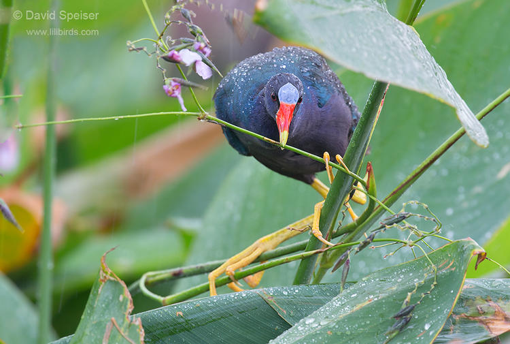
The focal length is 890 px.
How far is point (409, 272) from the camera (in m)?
0.444
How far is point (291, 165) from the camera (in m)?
0.588
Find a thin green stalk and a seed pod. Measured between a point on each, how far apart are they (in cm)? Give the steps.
Thin green stalk: at (206, 119), depth ≈ 42.6 cm
Seed pod: at (394, 219), depth ≈ 42.4 cm
Gap in the image plane ≈ 10.2 cm
Depth gap = 42.6 − 42.4 = 0.2 cm
Straight-line distance = √(gap in the image plane² + depth gap²) = √(10.2² + 0.2²) = 10.2 cm
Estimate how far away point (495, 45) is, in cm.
63.4
